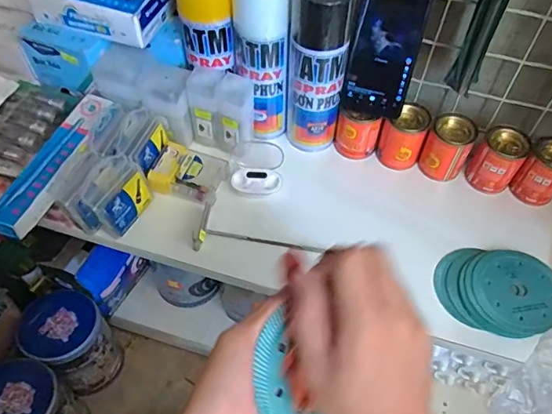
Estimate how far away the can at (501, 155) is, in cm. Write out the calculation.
Opposite edges: (517, 129), (476, 190)
Physical span ≈ 9.2 cm
Span in the image = √((517 − 476)² + (190 − 129)²) = 73 px
Focal length ≈ 450 px
Distance from the camera = focal length × physical span ÷ span in the image = 450 × 9.2 ÷ 73 = 56.7 cm
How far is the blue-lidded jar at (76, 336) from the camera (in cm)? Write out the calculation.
Opposite edges: (28, 305), (119, 372)
Physical span ≈ 18.2 cm
Span in the image = √((119 − 28)² + (372 − 305)²) = 113 px
Distance from the camera = focal length × physical span ÷ span in the image = 450 × 18.2 ÷ 113 = 72.5 cm
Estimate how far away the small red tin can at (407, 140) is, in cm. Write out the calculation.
Opposite edges: (415, 103), (390, 169)
Physical span ≈ 9.0 cm
Span in the image = √((415 − 390)² + (169 − 103)²) = 71 px
Distance from the camera = focal length × physical span ÷ span in the image = 450 × 9.0 ÷ 71 = 57.0 cm
